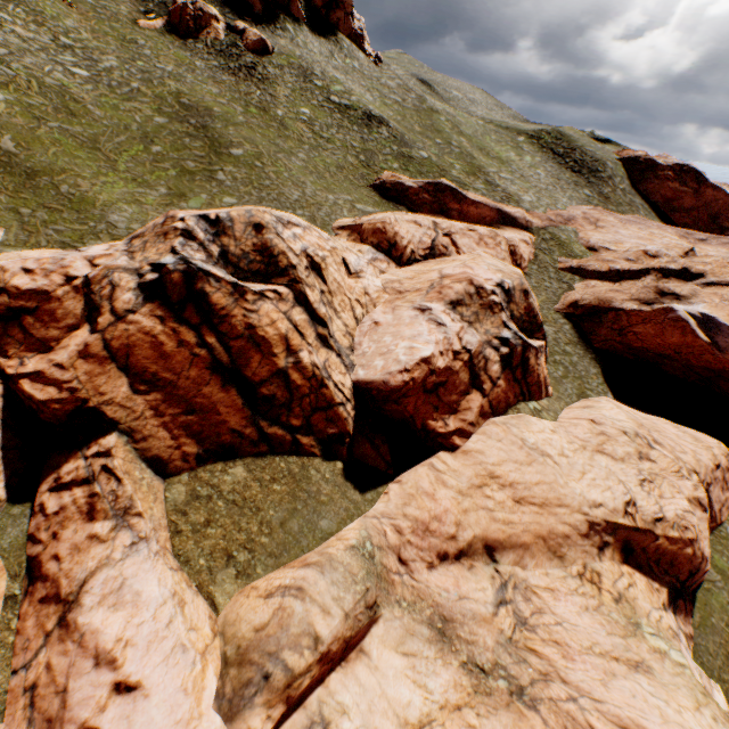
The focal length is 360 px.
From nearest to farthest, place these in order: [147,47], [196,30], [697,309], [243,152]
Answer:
[697,309] → [243,152] → [147,47] → [196,30]

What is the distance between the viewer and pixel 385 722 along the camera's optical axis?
448 inches

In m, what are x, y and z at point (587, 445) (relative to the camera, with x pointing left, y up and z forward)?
(-12.51, -4.57, 20.47)

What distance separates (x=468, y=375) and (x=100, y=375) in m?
17.0

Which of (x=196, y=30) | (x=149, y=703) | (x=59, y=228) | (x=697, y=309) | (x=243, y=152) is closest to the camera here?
(x=149, y=703)

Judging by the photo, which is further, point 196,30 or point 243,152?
point 196,30

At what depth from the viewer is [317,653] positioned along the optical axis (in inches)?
448

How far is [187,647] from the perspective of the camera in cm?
1116

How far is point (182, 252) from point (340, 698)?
699 inches

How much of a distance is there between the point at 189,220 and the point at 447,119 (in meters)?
52.1

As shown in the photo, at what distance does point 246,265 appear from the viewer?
58.3 feet

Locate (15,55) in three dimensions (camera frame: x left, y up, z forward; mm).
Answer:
(27417, 24287, 28625)

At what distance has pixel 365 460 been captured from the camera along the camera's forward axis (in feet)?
60.6

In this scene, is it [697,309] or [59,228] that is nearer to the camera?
[59,228]

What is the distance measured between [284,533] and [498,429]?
39.7 feet

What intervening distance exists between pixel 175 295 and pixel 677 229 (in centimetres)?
6301

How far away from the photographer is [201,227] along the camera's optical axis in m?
17.4

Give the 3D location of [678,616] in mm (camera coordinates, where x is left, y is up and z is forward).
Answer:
(-14555, -11702, 16906)

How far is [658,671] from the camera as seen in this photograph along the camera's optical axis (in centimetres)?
1254

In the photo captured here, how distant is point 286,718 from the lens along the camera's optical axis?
35.5 feet

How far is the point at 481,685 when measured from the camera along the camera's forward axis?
12.1 m

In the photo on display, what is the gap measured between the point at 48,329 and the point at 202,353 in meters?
5.81

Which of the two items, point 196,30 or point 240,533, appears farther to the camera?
point 196,30
